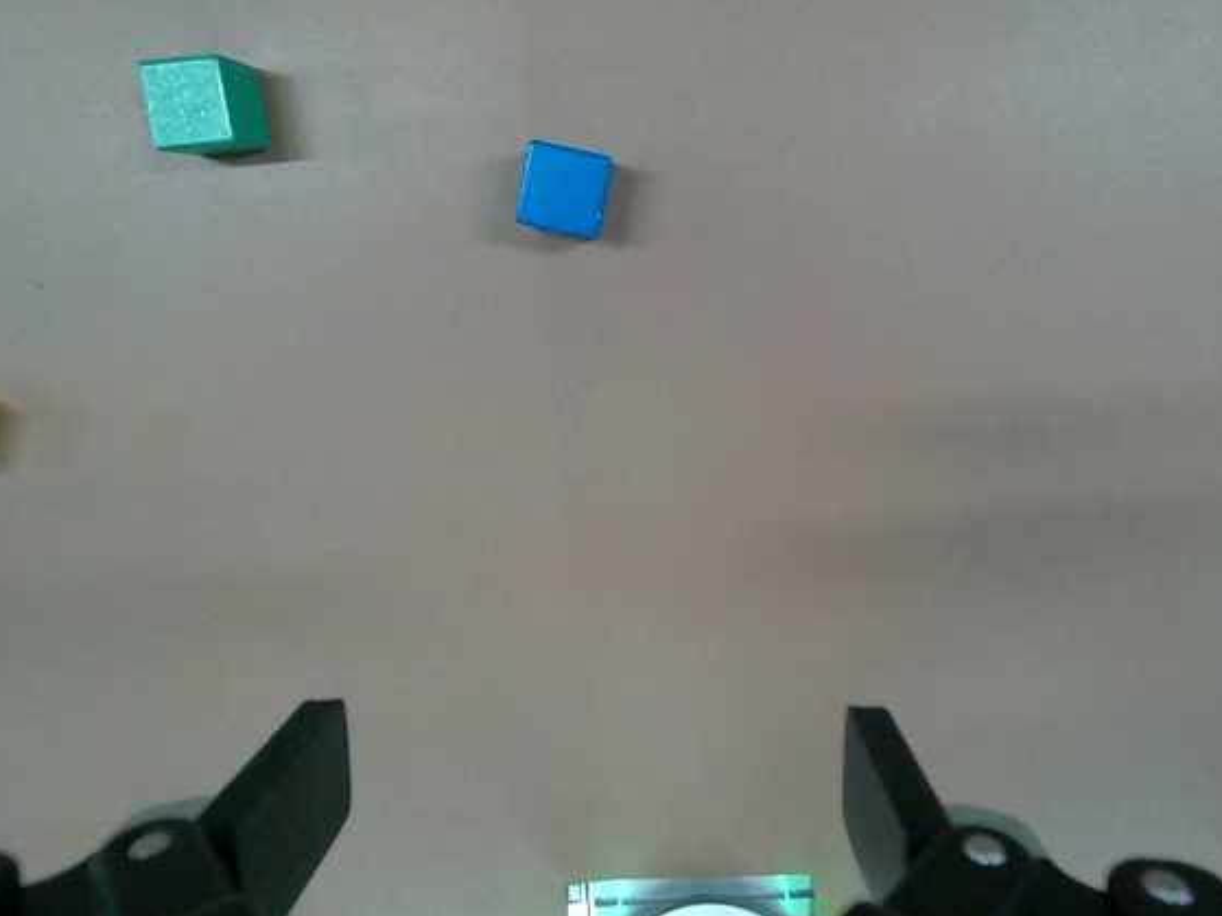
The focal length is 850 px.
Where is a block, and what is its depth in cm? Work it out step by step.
Pixel: (206, 103)
Edges: (201, 55), (209, 153)
Span in pixels = √((209 − 201)² + (153 − 55)²) = 98 px
Actual span ≈ 5.4 cm
Distance = focal length × actual span / span in pixels = 850 × 5.4 / 98 = 46.8 cm
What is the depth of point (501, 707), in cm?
63.0
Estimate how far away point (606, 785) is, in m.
0.646
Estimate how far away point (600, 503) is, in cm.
59.5
